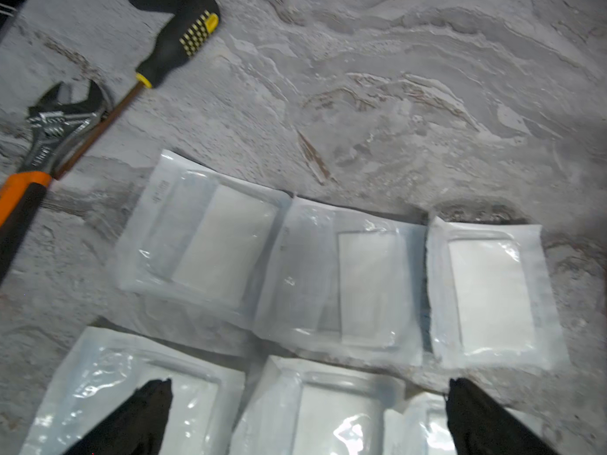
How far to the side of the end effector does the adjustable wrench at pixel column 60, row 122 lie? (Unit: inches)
Left by 7.6 inches

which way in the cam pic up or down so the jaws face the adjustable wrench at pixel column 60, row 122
Up

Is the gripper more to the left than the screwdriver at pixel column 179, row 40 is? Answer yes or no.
No

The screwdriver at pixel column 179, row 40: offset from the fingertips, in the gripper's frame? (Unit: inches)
Left by 4.3 inches, up by 4.4 inches and forward by 8.8 inches

